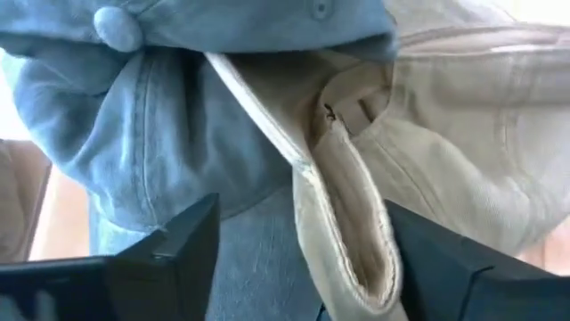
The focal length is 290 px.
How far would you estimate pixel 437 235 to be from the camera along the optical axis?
76 millimetres

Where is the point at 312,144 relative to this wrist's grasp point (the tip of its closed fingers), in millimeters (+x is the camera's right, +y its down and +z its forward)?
(2, -28, 24)

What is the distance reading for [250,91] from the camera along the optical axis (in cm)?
11.0

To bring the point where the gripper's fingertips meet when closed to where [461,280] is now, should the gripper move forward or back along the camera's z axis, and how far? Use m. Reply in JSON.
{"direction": "back", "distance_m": 0.046}

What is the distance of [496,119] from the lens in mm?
167

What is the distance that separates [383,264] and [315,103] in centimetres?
8.4

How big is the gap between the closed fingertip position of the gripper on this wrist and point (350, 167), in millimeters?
23

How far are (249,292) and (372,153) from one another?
0.297 ft

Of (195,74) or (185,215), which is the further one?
(195,74)

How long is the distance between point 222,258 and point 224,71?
0.084 meters

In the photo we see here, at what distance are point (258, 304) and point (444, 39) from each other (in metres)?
0.176

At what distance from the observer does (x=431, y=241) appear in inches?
2.92

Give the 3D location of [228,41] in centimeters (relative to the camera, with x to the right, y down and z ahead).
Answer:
(-2.3, -4.7, 11.2)

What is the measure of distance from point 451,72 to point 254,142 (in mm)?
117

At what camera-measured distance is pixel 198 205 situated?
0.305ft

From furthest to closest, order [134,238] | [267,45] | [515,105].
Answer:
[515,105], [134,238], [267,45]

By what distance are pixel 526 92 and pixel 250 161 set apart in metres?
0.156

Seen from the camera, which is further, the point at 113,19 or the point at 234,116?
the point at 234,116

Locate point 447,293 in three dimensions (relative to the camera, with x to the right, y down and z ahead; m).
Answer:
(0.039, 0.031, 0.069)

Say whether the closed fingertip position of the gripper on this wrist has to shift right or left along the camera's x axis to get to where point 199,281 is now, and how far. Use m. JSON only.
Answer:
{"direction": "left", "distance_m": 0.034}

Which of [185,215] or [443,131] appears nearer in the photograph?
[185,215]

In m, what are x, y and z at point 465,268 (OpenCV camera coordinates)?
(0.039, 0.023, 0.062)

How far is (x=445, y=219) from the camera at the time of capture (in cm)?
14.3

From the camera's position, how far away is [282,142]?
9.9 cm

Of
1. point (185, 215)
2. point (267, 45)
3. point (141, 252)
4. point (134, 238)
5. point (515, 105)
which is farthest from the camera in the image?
point (515, 105)

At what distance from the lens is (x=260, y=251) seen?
14.1 centimetres

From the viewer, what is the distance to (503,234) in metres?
0.144
